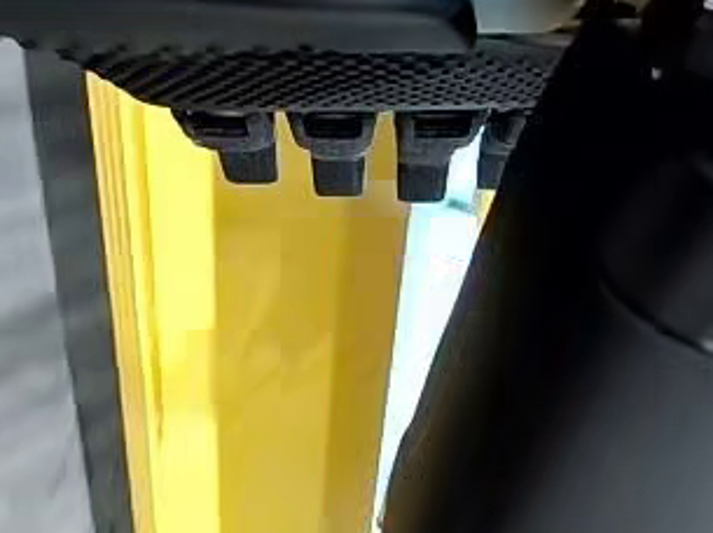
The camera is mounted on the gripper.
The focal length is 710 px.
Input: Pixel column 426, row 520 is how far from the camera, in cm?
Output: About 7.8 centimeters from the camera.
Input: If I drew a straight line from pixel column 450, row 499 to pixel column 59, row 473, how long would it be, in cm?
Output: About 101.8 centimeters, straight-line.
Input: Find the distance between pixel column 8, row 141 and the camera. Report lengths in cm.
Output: It's roughly 74.6 centimeters from the lens.
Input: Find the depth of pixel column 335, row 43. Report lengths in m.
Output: Roughly 0.071 meters.
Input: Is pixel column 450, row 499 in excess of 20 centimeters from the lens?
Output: No
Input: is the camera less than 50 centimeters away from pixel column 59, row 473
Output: No
